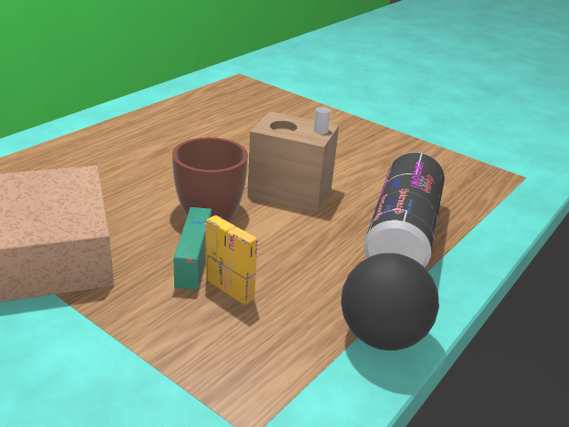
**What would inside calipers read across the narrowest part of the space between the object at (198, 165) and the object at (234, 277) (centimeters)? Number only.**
6

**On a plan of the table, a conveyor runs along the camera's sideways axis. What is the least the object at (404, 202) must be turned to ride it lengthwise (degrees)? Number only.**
73

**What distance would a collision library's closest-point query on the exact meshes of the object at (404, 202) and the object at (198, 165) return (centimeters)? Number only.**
11

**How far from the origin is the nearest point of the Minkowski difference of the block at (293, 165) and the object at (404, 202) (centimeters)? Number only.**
5

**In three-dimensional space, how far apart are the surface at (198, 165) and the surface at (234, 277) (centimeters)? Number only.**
15

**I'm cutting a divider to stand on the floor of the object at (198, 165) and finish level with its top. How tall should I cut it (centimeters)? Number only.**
5

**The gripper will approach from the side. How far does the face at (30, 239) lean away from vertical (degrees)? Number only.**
89

